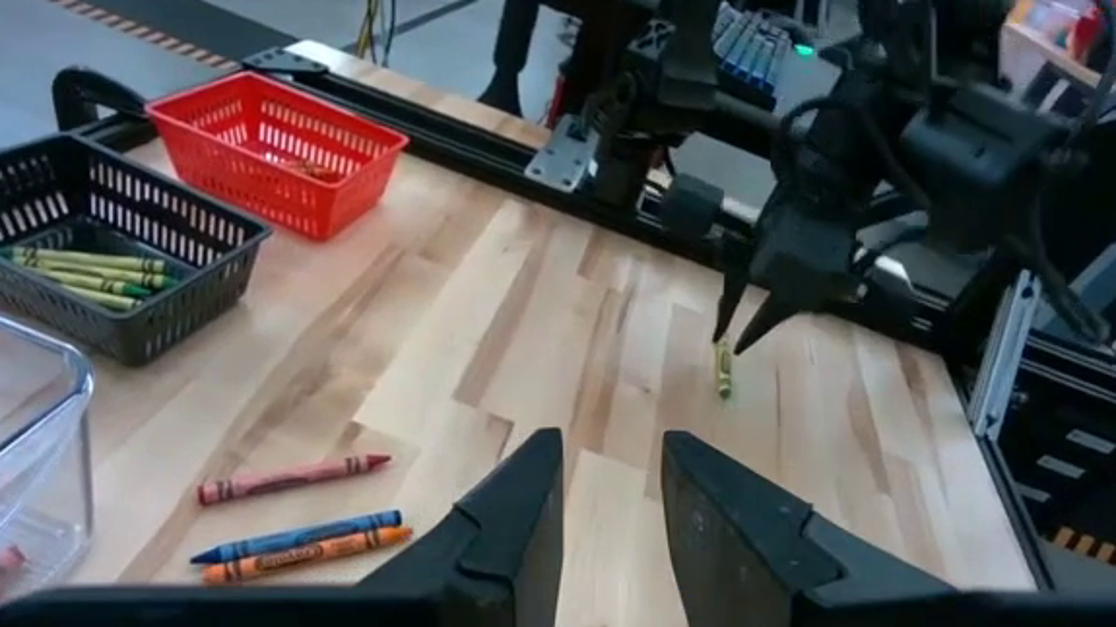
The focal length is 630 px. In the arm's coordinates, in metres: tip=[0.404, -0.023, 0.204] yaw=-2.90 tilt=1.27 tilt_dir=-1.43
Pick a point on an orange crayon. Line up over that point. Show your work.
Orange crayon: at (249, 567)
Where the gripper would land: below the image
Gap right in the image ≈ -0.092 m
Gap up in the image ≈ 0.082 m
Image right, in the arm's axes = (cos(yaw), sin(yaw)) = (cos(-2.90), sin(-2.90)) = (-0.971, -0.239)
Image up, in the arm's axes = (-sin(yaw), cos(yaw)) = (0.239, -0.971)
Move = gap right × image right + gap up × image up = -0.092 × (-0.971, -0.239) + 0.082 × (0.239, -0.971) = (0.109, -0.058) m
Goal = tip + move = (0.404, -0.023) + (0.109, -0.058) = (0.513, -0.081) m
Length of the move = √(0.109² + (-0.058)²) = 0.123 m
Lined up already (within 0.02 m)? 0.123 ≥ 0.02, so no
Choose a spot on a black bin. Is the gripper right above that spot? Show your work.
Black bin: at (55, 195)
Where the gripper would land: below the image
Gap right in the image ≈ -0.289 m
Gap up in the image ≈ 0.294 m
Image right, in the arm's axes = (cos(yaw), sin(yaw)) = (cos(-2.90), sin(-2.90)) = (-0.971, -0.239)
Image up, in the arm's axes = (-sin(yaw), cos(yaw)) = (0.239, -0.971)
Move = gap right × image right + gap up × image up = -0.289 × (-0.971, -0.239) + 0.294 × (0.239, -0.971) = (0.351, -0.216) m
Goal = tip + move = (0.404, -0.023) + (0.351, -0.216) = (0.755, -0.239) m
Length of the move = √(0.351² + (-0.216)²) = 0.412 m
Lined up (within 0.02 m)? 0.412 ≥ 0.02, so no
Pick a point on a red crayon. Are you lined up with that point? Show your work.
Red crayon: at (245, 486)
Where the gripper would land: below the image
Gap right in the image ≈ -0.109 m
Gap up in the image ≈ 0.124 m
Image right, in the arm's axes = (cos(yaw), sin(yaw)) = (cos(-2.90), sin(-2.90)) = (-0.971, -0.239)
Image up, in the arm's axes = (-sin(yaw), cos(yaw)) = (0.239, -0.971)
Move = gap right × image right + gap up × image up = -0.109 × (-0.971, -0.239) + 0.124 × (0.239, -0.971) = (0.135, -0.094) m
Goal = tip + move = (0.404, -0.023) + (0.135, -0.094) = (0.539, -0.117) m
Length of the move = √(0.135² + (-0.094)²) = 0.165 m
Lined up (within 0.02 m)? 0.165 ≥ 0.02, so no
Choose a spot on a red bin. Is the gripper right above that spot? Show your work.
Red bin: at (278, 173)
Where the gripper would land: below the image
Gap right in the image ≈ -0.170 m
Gap up in the image ≈ 0.344 m
Image right, in the arm's axes = (cos(yaw), sin(yaw)) = (cos(-2.90), sin(-2.90)) = (-0.971, -0.239)
Image up, in the arm's axes = (-sin(yaw), cos(yaw)) = (0.239, -0.971)
Move = gap right × image right + gap up × image up = -0.170 × (-0.971, -0.239) + 0.344 × (0.239, -0.971) = (0.247, -0.293) m
Goal = tip + move = (0.404, -0.023) + (0.247, -0.293) = (0.651, -0.316) m
Length of the move = √(0.247² + (-0.293)²) = 0.383 m
Lined up (within 0.02 m)? 0.383 ≥ 0.02, so no
